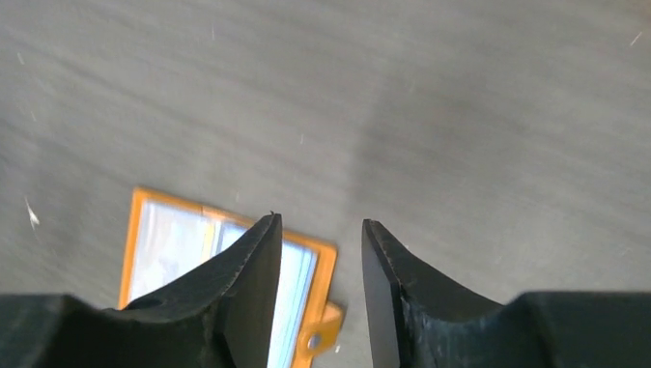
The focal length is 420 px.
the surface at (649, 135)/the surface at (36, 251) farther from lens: the surface at (36, 251)
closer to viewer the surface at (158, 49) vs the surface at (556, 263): the surface at (556, 263)
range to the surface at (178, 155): 30.3 centimetres
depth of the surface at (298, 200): 28.5 centimetres
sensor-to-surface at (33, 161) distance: 33.6 centimetres
